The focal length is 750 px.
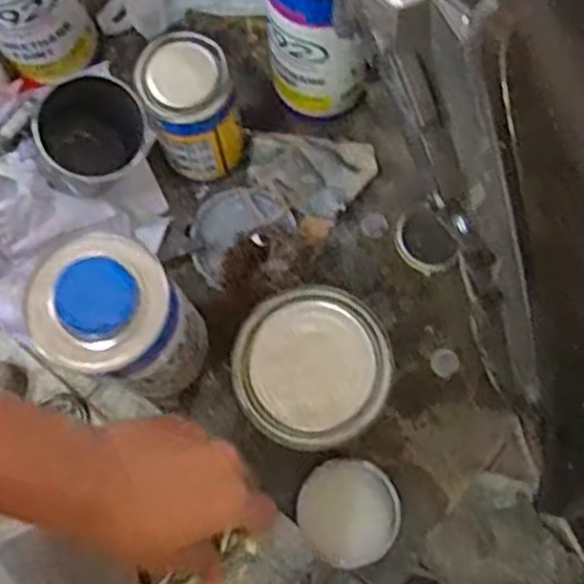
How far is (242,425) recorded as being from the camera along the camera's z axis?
0.613m

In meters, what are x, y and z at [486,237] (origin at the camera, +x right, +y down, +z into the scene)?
(0.133, -0.038, 0.511)

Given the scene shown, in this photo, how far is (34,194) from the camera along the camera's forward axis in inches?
23.69

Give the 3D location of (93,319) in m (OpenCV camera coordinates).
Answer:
(-0.110, 0.015, 0.426)

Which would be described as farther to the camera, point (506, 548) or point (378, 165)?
point (506, 548)

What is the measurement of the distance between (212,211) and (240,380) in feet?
0.667

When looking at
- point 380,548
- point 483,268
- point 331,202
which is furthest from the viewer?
point 331,202

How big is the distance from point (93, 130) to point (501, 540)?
0.908 metres

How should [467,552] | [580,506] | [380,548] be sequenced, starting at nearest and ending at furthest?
[380,548], [580,506], [467,552]

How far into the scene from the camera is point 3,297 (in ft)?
2.081

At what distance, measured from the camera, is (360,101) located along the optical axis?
669 millimetres

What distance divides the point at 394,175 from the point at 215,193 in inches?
6.30

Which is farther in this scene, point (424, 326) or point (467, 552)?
point (467, 552)

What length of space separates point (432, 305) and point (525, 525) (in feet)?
2.441

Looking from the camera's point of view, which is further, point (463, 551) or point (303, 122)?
point (463, 551)

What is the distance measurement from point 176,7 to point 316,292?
35.8cm

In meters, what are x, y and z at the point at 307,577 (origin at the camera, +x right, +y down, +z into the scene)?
(0.027, 0.466, 1.278)

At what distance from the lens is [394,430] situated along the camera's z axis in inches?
24.12

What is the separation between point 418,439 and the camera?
610 mm

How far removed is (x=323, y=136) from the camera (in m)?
0.680

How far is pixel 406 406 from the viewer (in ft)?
2.028

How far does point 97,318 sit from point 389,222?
0.305 meters

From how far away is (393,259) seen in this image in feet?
2.125
